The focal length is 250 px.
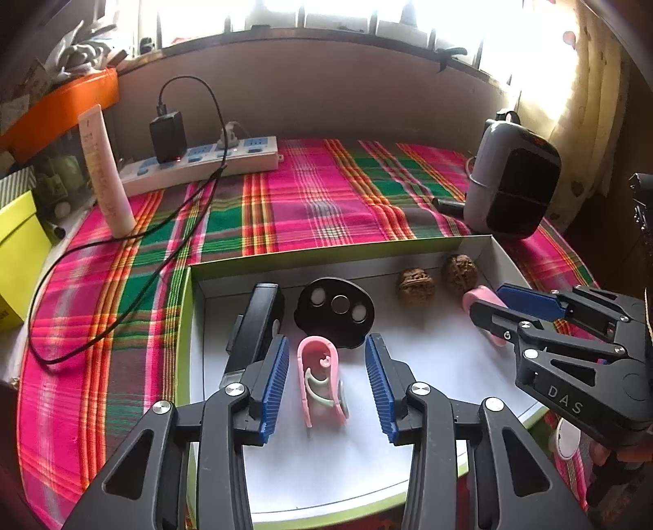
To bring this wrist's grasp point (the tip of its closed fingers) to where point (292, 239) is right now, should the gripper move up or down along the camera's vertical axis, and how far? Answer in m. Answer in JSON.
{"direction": "up", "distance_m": 0.067}

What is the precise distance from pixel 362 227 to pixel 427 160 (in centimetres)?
26.0

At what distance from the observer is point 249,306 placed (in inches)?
5.29

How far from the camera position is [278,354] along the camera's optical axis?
0.339ft

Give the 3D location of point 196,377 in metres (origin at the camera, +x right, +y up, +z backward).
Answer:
(-0.071, -0.055, -0.118)

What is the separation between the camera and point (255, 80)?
1.116 ft

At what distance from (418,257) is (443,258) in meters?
0.03

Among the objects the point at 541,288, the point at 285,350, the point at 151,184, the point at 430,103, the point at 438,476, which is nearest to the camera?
the point at 438,476

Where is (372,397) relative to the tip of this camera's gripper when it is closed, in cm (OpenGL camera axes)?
(2.7, -3.4, 0.0)

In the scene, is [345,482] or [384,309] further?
[384,309]

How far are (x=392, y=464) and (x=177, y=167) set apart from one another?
36.5 cm

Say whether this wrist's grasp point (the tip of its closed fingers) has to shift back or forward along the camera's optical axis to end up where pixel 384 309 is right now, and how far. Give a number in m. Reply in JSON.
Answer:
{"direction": "forward", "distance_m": 0.040}

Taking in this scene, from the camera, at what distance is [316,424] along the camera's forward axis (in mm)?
119

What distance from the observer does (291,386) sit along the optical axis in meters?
0.13

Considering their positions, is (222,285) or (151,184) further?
(151,184)

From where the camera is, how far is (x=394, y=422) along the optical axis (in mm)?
69

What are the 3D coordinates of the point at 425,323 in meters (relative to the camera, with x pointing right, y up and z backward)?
(0.069, -0.032, -0.165)

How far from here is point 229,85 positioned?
1.097 feet

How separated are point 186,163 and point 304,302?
0.26 metres

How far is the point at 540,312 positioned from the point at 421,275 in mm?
94

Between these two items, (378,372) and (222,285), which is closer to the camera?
(378,372)

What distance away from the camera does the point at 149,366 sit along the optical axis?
0.420 feet

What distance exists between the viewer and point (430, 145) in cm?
49.2

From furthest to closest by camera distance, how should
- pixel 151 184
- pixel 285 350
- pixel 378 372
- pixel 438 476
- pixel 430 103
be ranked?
1. pixel 430 103
2. pixel 151 184
3. pixel 285 350
4. pixel 378 372
5. pixel 438 476

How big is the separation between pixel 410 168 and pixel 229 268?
1.032ft

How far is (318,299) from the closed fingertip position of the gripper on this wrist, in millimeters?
27

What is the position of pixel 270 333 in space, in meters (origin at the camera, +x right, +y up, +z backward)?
(-0.030, -0.030, -0.131)
